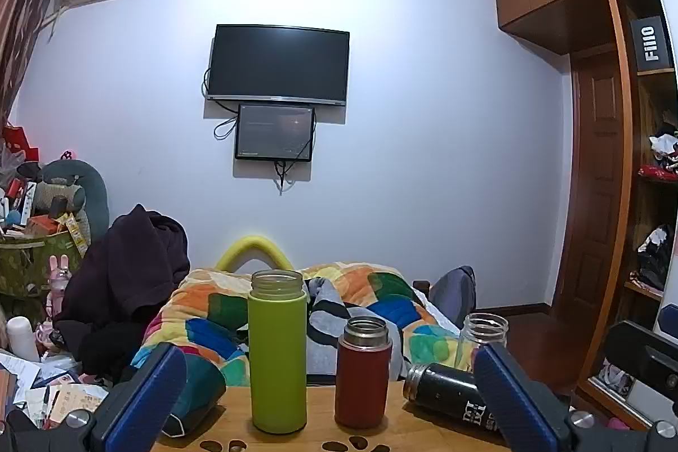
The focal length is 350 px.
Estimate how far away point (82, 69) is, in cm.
146.3
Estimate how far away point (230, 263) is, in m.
1.847
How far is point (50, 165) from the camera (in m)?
1.449
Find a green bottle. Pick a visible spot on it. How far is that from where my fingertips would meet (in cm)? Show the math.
Where the fingertips would meet: pixel (330, 337), depth ≈ 13.1 cm
Green bottle: pixel (279, 303), depth ≈ 33.0 cm
Forward = object depth - fingertip depth = 33.0 - 13.1 = 19.9 cm
Right of the fingertips ≈ -5.0 cm
Down from the fingertips ≈ 2.0 cm
Straight-line distance = √(forward² + right² + down²) = √(19.9² + (-5.0)² + 2.0²) = 20.6 cm
